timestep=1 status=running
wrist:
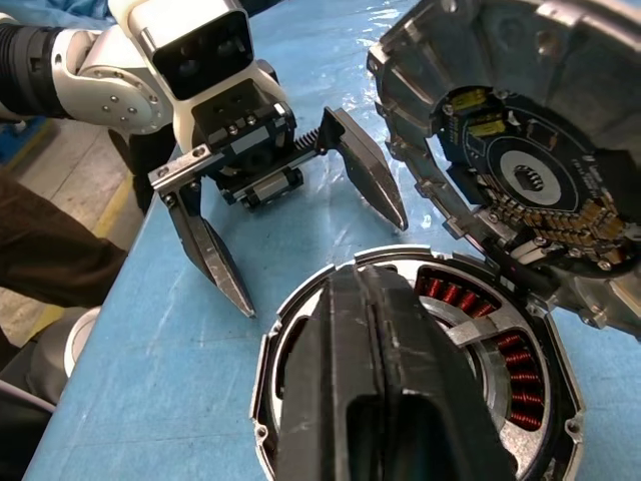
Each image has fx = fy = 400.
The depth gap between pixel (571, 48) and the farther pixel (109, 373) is 5.5 in.
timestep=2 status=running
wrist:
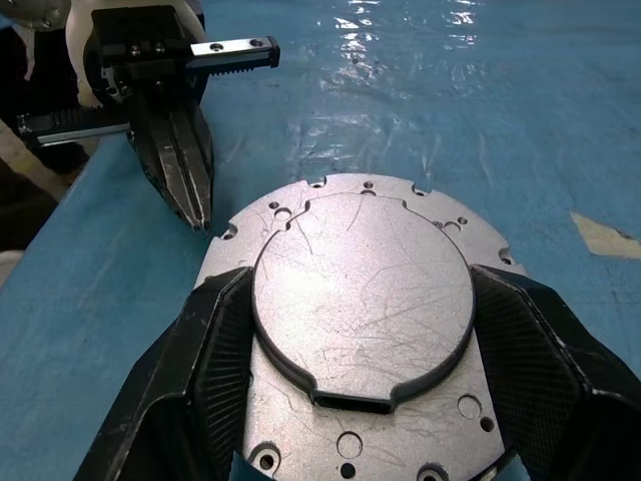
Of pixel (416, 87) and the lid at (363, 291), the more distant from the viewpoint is pixel (416, 87).
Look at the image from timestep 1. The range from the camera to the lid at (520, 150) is 3.5 in.
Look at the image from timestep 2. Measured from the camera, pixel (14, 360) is 6.1 in away.
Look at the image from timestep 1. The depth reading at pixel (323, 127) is 8.1 in.
